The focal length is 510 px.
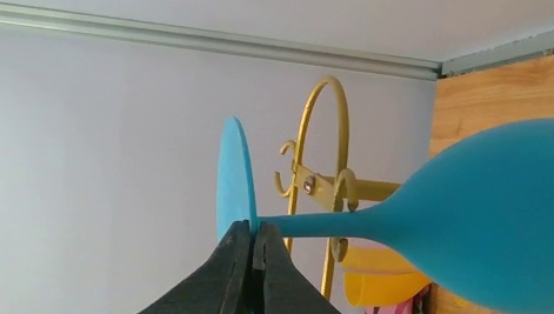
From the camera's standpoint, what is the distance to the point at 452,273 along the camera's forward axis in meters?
0.167

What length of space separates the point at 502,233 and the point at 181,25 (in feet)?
2.431

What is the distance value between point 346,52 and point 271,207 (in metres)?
0.300

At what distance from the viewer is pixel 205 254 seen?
881 millimetres

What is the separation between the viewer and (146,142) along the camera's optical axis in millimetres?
857

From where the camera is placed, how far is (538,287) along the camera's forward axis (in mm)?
159

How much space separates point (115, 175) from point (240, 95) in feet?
0.824

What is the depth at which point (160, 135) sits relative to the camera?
2.820 feet

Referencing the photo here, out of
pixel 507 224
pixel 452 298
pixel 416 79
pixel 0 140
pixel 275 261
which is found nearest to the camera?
pixel 275 261

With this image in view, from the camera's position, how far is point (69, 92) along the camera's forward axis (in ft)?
2.741

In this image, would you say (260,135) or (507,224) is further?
(260,135)

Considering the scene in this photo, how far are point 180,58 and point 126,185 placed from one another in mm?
234

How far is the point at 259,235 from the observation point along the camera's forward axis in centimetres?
12.4

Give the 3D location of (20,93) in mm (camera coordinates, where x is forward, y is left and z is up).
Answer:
(824, 419, 104)

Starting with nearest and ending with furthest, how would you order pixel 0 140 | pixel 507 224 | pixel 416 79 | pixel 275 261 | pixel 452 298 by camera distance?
1. pixel 275 261
2. pixel 507 224
3. pixel 452 298
4. pixel 0 140
5. pixel 416 79

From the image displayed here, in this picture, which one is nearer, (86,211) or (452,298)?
(452,298)

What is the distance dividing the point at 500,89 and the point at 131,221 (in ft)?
2.008

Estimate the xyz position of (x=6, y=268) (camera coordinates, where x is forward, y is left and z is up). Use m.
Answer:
(0.835, 0.451, -0.187)

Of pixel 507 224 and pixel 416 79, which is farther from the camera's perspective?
pixel 416 79

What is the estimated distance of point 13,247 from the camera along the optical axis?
835 millimetres

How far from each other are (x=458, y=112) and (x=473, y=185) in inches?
26.07

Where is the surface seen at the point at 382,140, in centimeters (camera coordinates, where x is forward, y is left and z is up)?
(91.5, -19.1, 2.9)

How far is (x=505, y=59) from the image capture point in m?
0.688
